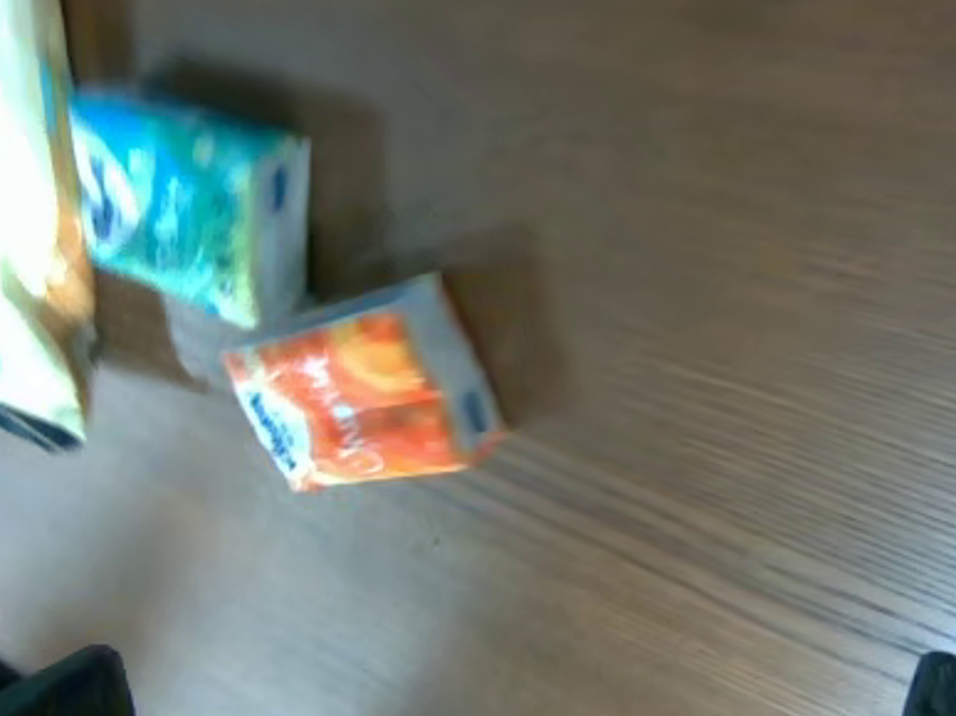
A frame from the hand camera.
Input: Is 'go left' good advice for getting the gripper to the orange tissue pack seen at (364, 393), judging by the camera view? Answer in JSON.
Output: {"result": "yes"}
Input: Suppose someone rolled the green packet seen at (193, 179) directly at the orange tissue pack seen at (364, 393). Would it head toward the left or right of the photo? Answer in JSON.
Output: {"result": "right"}
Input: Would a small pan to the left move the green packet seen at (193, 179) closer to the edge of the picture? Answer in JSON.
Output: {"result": "no"}
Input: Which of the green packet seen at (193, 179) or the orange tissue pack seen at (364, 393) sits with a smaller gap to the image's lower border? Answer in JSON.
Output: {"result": "the orange tissue pack"}
